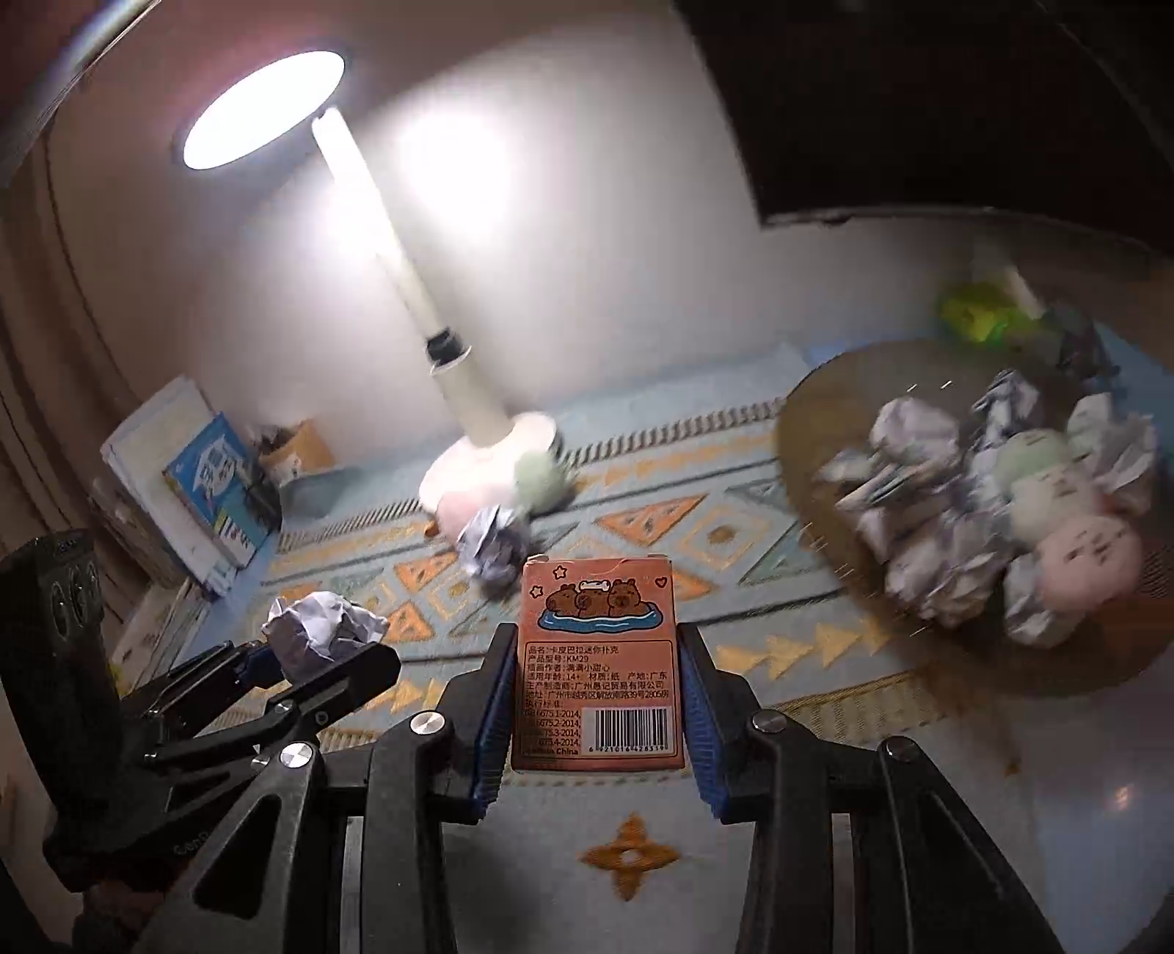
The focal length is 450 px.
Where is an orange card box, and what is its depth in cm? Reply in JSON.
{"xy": [599, 676], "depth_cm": 10.1}
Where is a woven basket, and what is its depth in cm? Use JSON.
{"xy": [815, 412], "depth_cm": 24.0}
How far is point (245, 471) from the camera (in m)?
0.515
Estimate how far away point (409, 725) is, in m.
0.074
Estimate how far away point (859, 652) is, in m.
0.190
